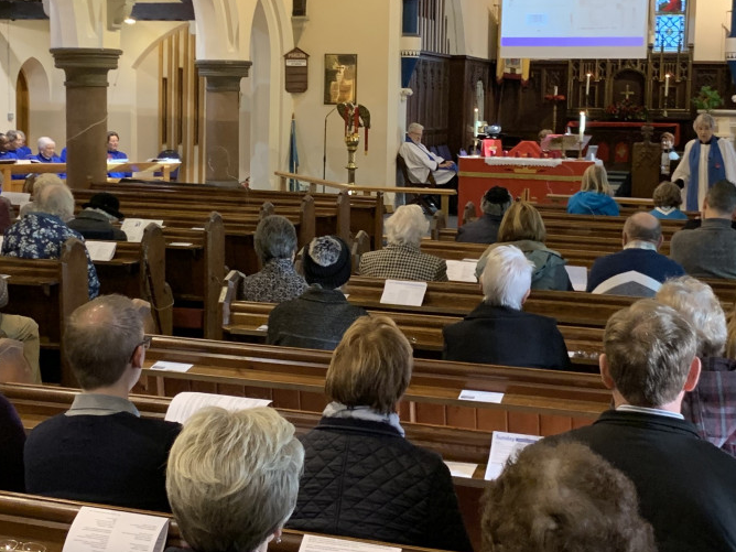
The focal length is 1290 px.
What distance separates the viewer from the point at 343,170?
55.2 ft

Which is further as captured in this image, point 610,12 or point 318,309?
point 610,12

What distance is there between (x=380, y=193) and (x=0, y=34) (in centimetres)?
715

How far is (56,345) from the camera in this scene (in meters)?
6.39

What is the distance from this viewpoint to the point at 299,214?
386 inches

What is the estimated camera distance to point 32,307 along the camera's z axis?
6510mm

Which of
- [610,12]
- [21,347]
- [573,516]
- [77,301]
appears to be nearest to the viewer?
[573,516]

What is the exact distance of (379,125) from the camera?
16.5m

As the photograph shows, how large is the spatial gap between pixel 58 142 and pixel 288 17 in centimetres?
523

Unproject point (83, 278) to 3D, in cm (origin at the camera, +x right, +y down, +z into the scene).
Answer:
(-138, 1, 624)

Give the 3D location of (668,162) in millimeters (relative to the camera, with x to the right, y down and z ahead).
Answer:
(4166, -1577, 17917)

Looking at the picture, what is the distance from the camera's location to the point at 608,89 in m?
21.4

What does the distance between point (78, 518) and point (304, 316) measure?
2.22 meters

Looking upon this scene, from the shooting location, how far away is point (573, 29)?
1648 cm

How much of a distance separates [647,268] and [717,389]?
2.61 meters

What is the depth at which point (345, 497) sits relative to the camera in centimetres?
269

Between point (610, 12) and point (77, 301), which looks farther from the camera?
point (610, 12)

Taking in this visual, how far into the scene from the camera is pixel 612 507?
1.73 metres

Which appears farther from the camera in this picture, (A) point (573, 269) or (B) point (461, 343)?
(A) point (573, 269)

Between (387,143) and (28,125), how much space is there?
258 inches

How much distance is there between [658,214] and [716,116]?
21.5 feet

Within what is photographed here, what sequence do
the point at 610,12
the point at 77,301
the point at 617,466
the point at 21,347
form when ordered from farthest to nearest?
1. the point at 610,12
2. the point at 77,301
3. the point at 21,347
4. the point at 617,466

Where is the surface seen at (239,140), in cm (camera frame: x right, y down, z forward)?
(-161, -171, 1622)
